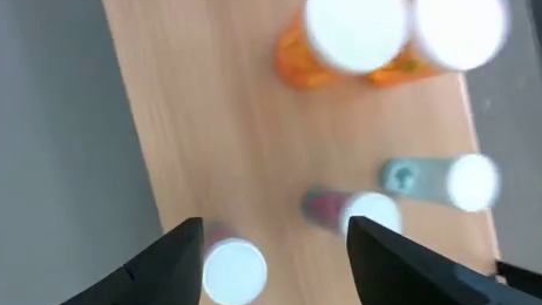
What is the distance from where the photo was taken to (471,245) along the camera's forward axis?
0.242 metres

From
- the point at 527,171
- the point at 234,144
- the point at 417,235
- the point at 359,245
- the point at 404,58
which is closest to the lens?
the point at 359,245

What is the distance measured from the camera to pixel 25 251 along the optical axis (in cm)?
21.9

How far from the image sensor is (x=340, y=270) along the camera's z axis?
221mm

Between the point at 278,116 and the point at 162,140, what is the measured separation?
6.5cm

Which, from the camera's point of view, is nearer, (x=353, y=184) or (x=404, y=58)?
(x=404, y=58)

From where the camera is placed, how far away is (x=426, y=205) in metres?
0.234

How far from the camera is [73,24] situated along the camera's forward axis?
0.761ft

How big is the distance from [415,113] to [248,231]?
0.410 ft

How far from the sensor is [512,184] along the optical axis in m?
0.729

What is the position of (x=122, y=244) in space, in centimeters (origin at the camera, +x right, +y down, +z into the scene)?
(-9.5, 5.9, 23.5)

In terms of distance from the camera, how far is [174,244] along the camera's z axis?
8.3 centimetres

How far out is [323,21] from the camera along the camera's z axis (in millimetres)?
153

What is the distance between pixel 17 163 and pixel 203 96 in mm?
124

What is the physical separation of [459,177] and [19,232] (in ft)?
0.801

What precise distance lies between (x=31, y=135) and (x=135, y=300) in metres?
0.210

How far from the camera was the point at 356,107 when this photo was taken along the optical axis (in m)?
0.228

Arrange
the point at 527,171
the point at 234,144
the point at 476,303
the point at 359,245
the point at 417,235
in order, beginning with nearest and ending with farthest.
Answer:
the point at 476,303 < the point at 359,245 < the point at 234,144 < the point at 417,235 < the point at 527,171

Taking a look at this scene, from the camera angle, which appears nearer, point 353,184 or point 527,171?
point 353,184

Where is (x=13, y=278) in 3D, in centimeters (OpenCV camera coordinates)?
(-15.8, 7.7, 21.7)

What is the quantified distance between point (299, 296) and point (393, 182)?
0.085 m

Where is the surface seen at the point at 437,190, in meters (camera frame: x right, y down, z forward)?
(0.077, 0.018, 0.181)

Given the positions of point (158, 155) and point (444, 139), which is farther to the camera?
point (444, 139)
